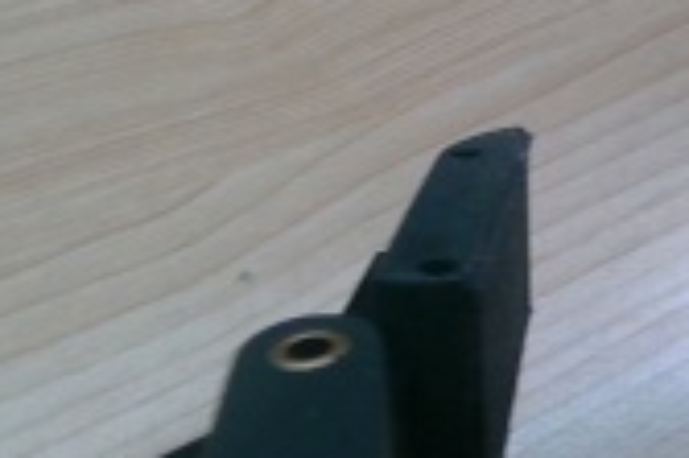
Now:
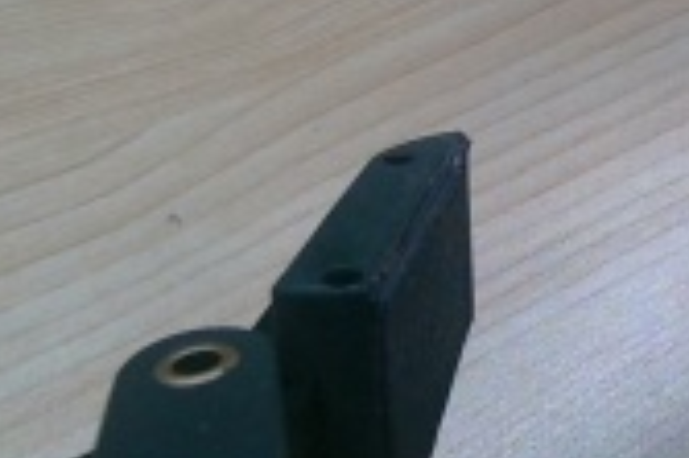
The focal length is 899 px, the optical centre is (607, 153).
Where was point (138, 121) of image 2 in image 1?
[213, 170]
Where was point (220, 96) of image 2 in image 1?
[293, 145]
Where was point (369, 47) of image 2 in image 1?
[440, 95]
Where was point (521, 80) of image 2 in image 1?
[592, 135]
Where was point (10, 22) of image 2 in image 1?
[95, 60]
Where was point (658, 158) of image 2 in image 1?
out of view
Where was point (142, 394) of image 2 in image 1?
on the gripper
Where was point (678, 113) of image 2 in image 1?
out of view
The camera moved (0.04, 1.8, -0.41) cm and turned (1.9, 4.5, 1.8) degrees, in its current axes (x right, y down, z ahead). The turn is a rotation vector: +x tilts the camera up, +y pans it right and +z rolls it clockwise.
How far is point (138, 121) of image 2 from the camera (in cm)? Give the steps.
Match in image 1: (213, 170)
Lens distortion: small
Without the rotation = (213, 170) rotated by (-1.9, -4.5, -1.8) degrees = (126, 215)
Parallax in y = 215 - 121 = 94 px
Pixels from centre = 215 - 153 = 62 px
Depth = (focal length · move down - pixels from centre · move ahead) / parallax = (899 · 1.8 - 62 · (-0.41)) / 94 = (1618.2 - (-25.42)) / 94 = 1643.62 / 94 = 17.5 cm
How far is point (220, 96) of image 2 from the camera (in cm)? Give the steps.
Match in image 1: (293, 145)
Lens distortion: small
Without the rotation = (293, 145) rotated by (-1.9, -4.5, -1.8) degrees = (212, 186)
Parallax in y = 186 - 96 = 90 px
Pixels from centre = 186 - 153 = 33 px
Depth = (focal length · move down - pixels from centre · move ahead) / parallax = (899 · 1.8 - 33 · (-0.41)) / 90 = (1618.2 - (-13.53)) / 90 = 1631.73 / 90 = 18.1 cm
